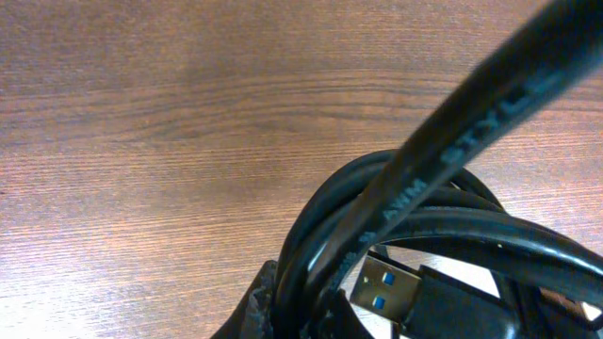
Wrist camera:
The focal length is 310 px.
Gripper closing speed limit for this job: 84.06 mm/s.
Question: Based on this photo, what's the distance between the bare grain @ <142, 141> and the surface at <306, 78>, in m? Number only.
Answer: 0.124

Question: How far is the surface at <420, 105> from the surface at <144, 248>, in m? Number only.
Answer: 0.233

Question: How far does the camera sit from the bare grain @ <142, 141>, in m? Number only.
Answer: 0.209

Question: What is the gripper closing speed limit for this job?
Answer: The gripper closing speed limit is 84.06 mm/s.

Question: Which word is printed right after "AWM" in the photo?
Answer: STYLE

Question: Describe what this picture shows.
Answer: A coiled black cable with a USB plug lies on a brown wood-grain surface, with part of the cable blurred close to the camera.

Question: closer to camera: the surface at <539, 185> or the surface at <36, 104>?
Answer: surface at <36, 104>

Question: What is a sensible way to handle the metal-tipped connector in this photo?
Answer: Hold it by its black plastic body rather than pulling on the cable or pressing on the metal tip.

